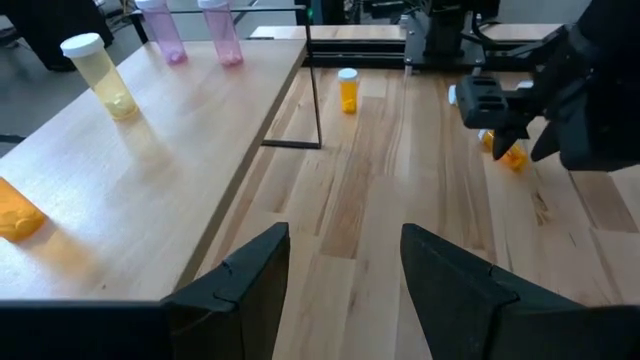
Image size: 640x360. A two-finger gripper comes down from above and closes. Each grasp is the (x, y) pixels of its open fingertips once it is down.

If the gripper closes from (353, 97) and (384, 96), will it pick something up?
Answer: No

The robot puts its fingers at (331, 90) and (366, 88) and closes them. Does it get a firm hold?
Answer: Yes

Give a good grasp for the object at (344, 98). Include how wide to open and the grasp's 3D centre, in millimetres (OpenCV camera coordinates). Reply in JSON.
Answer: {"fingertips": [[333, 92], [364, 91]], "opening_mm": 44, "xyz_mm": [39, -131, 470]}

